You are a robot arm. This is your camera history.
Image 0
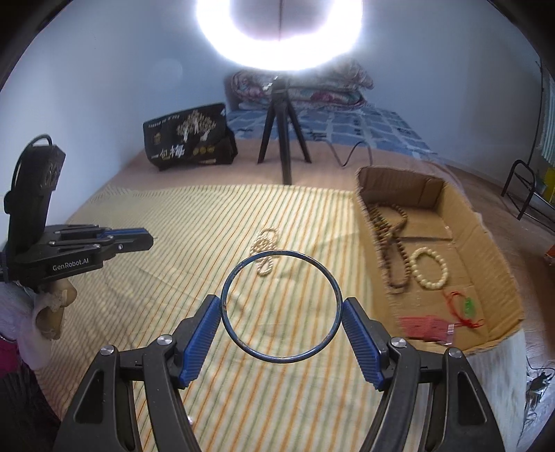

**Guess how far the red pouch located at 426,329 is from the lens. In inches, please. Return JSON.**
{"result_in": 4.5}

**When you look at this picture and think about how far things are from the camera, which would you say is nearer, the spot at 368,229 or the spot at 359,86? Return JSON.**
{"result": "spot at 368,229"}

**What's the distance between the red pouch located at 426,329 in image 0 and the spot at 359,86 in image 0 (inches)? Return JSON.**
{"result_in": 43.3}

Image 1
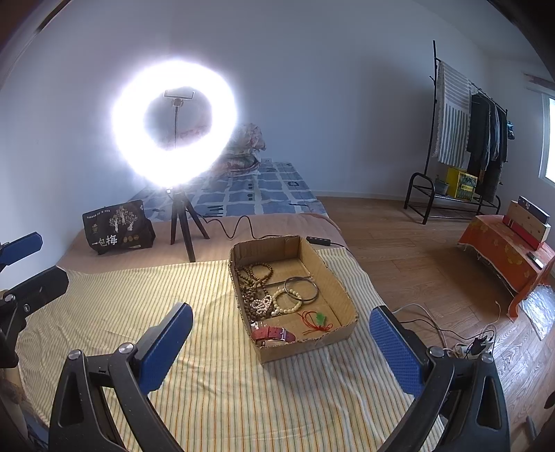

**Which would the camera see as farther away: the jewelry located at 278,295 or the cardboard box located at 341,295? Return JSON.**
{"result": "jewelry"}

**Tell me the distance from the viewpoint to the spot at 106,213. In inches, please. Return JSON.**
{"result_in": 18.5}

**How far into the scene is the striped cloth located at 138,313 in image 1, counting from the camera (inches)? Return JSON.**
{"result_in": 13.5}

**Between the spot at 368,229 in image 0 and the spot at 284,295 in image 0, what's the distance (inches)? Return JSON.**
{"result_in": 4.2}

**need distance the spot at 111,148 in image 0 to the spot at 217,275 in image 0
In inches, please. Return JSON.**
{"result_in": 23.8}

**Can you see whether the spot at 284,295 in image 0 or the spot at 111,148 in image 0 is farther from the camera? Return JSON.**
{"result": "spot at 111,148 in image 0"}

